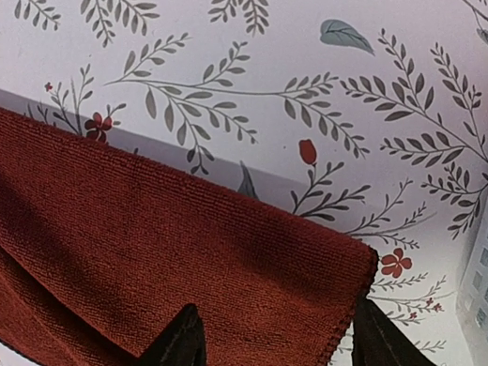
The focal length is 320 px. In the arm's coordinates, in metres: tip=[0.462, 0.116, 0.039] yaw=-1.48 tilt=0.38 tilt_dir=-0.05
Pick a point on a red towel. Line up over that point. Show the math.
Red towel: pixel (97, 239)
Where the gripper would land: (275, 284)
Error right in the image ≈ -0.073 m
Error up in the image ≈ 0.018 m
Image right, in the arm's axes = (cos(yaw), sin(yaw)) = (cos(-1.48), sin(-1.48)) = (0.091, -0.996)
Image up, in the arm's axes = (-sin(yaw), cos(yaw)) = (0.996, 0.091)
Move = error right * image right + error up * image up = -0.073 * (0.091, -0.996) + 0.018 * (0.996, 0.091) = (0.011, 0.074) m
Target = tip + move = (0.462, 0.116) + (0.011, 0.074) = (0.473, 0.190) m
Distance to move = sqrt(0.011^2 + 0.074^2) = 0.075 m
Lined up to begin with (within 0.02 m)? 0.075 >= 0.02, so no
